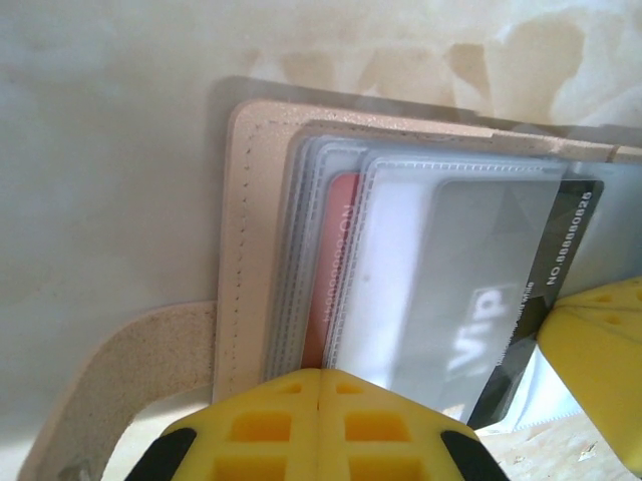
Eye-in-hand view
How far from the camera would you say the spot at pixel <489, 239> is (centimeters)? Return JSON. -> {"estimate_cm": 9.4}
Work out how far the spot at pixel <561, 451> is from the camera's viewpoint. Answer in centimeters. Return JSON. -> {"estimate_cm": 19.3}
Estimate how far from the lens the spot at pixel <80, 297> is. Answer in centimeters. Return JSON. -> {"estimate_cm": 7.2}
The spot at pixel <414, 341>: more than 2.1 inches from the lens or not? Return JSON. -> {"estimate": true}
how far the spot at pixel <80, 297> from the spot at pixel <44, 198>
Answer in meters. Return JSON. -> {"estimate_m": 0.019}
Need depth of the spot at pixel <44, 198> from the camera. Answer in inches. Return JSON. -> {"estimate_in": 2.5}
